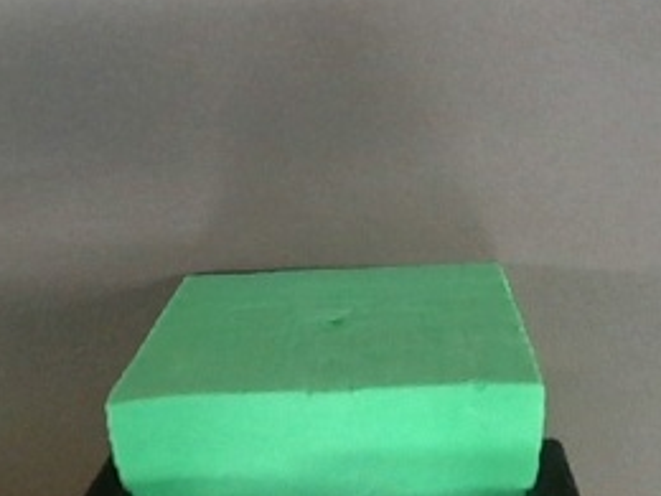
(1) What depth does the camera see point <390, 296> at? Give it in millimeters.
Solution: 173 millimetres.
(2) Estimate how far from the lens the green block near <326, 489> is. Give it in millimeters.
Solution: 140 millimetres.
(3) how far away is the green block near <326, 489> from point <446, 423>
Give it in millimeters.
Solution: 19 millimetres.
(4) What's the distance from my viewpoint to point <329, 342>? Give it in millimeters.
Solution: 154 millimetres.
